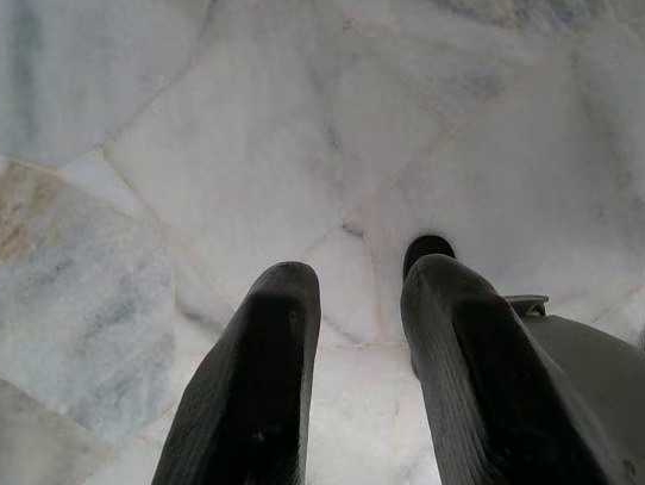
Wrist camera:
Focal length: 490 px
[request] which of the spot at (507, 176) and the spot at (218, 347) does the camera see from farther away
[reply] The spot at (507, 176)
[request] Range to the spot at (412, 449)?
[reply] 66.6 cm
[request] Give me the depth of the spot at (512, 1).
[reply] 64.1 cm
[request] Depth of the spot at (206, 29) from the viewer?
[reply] 70.0 cm
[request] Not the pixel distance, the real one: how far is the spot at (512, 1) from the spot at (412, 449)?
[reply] 61.6 cm
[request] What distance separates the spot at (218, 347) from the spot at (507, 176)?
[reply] 63.0 cm
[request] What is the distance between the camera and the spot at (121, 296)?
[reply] 72.7 cm
